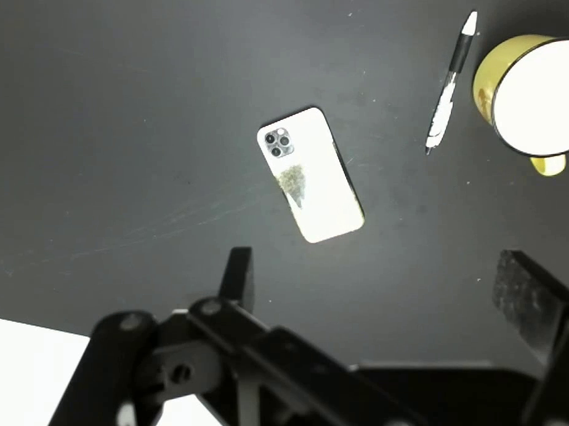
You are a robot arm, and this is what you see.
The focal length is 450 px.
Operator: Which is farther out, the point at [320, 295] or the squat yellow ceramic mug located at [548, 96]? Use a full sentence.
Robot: Between the point at [320, 295] and the squat yellow ceramic mug located at [548, 96], the object deeper in the scene is the point at [320, 295].
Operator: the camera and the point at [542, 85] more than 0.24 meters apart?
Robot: Yes.
